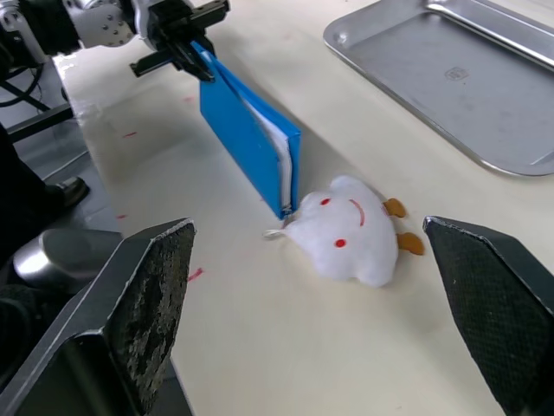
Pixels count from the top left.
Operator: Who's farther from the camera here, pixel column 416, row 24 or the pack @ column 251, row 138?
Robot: Of the two, pixel column 416, row 24 and the pack @ column 251, row 138, the farther is pixel column 416, row 24.
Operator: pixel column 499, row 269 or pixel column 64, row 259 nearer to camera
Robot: From the camera's viewpoint, the closer of pixel column 499, row 269 and pixel column 64, row 259 is pixel column 499, row 269.
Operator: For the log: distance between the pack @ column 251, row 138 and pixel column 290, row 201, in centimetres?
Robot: Pixel column 290, row 201 lies at a distance from the pack @ column 251, row 138 of about 6.1cm.
